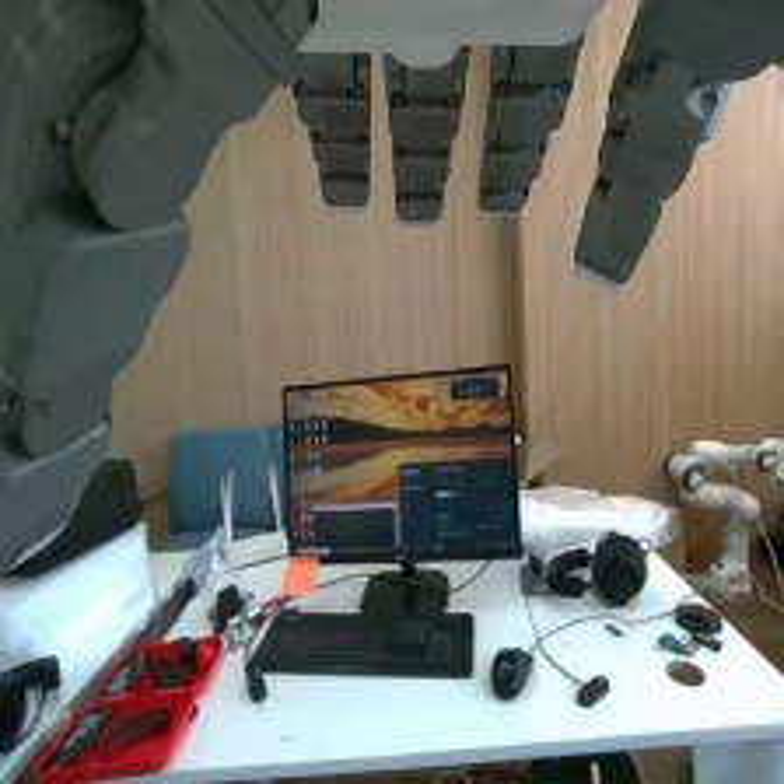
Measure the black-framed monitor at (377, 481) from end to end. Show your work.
True size ≈ 53.2 cm
Edge pixels: (289, 486), (517, 475)
Size in the image = √((517 - 289)² + (486 - 475)²) = 228 px
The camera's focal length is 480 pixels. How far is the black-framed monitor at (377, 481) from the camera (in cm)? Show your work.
Depth = focal length × true size / size in the image = 480 × 53.2 / 228 = 112.0 cm
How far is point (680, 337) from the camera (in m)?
2.619
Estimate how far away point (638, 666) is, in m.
0.854
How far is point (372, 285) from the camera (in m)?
2.867
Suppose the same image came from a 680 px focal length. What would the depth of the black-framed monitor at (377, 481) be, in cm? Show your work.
Depth = focal length × true size / size in the image = 680 × 53.2 / 228 = 158.7 cm
